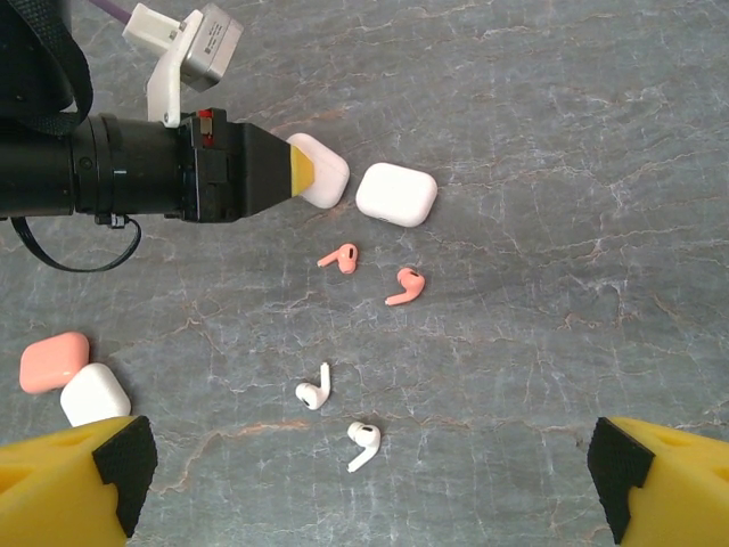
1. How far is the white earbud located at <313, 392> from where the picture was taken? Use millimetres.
306 mm
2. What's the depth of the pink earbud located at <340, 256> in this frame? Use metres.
0.337 m
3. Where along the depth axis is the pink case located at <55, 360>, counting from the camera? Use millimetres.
365 mm
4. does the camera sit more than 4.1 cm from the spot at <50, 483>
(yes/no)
yes
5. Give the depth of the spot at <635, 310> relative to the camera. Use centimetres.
28.2 cm
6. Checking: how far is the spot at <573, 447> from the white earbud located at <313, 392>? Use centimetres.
16.7 cm
